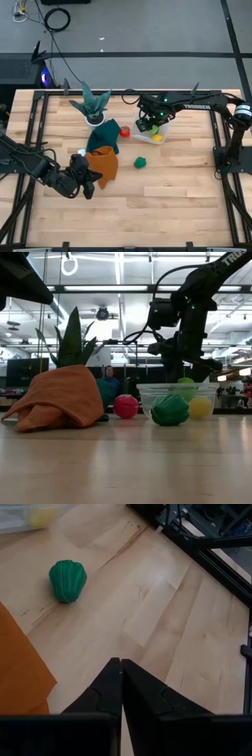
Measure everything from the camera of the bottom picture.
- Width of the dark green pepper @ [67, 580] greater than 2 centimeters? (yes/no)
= Yes.
